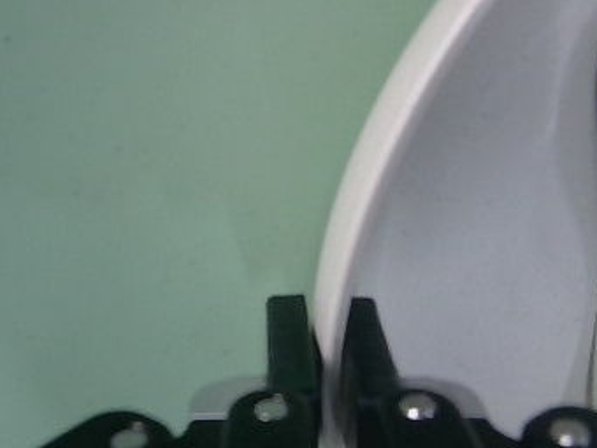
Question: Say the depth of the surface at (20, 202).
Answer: 15.4 centimetres

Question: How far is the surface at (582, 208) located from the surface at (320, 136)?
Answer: 6.2 centimetres

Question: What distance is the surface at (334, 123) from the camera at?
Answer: 18.4 centimetres

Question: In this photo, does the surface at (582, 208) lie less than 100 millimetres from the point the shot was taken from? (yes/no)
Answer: no

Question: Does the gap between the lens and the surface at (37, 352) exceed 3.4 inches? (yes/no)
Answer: yes

